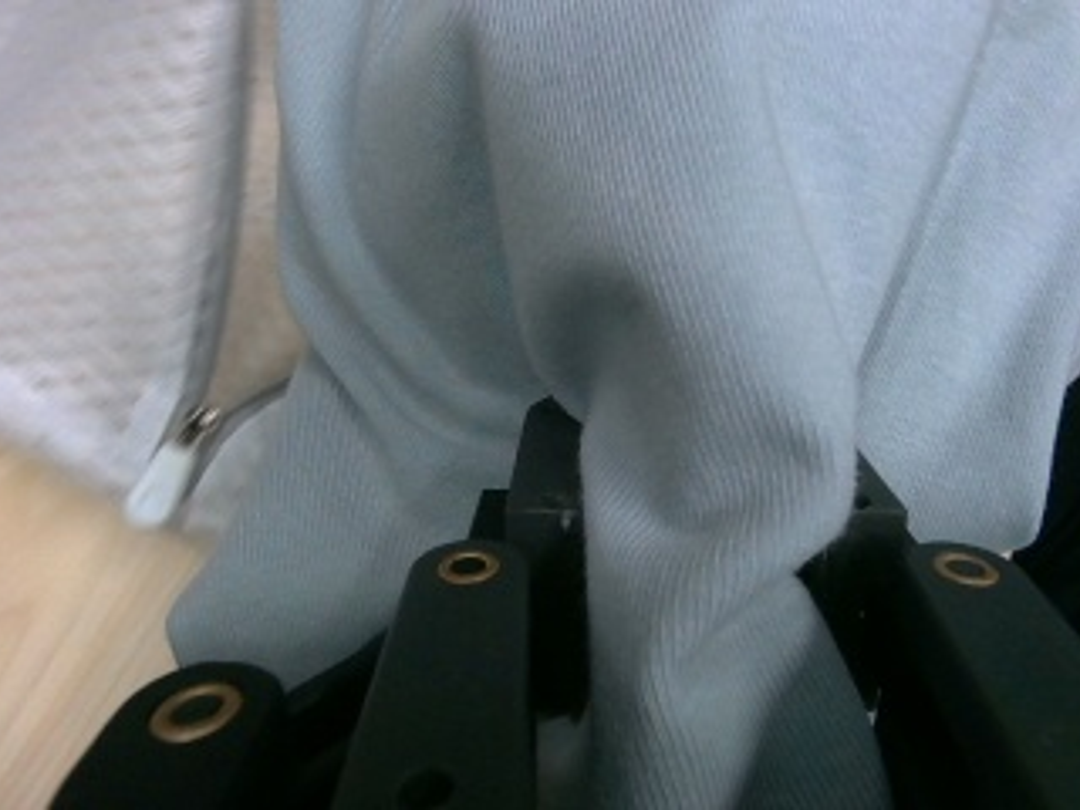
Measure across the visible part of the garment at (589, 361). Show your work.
Real span: about 14.2 cm
Edge pixels: (299, 308), (1046, 445)
Span in the image = sqrt((1046 - 299)^2 + (445 - 308)^2) = 759 px
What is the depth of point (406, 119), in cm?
10.0
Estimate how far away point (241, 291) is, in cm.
19.8
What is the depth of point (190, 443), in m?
0.193
